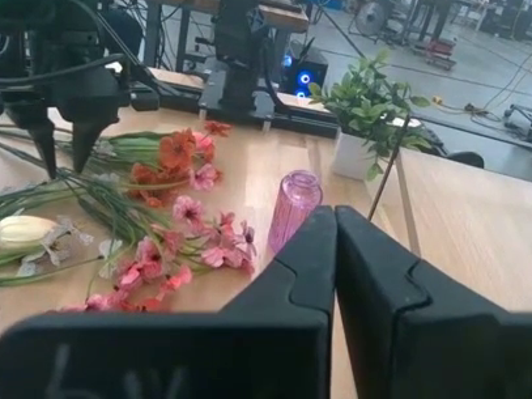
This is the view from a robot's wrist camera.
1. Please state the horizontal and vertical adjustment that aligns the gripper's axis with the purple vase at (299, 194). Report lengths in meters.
0.006 m left, then 0.125 m down
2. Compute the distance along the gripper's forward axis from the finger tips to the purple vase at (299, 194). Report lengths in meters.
~0.292 m
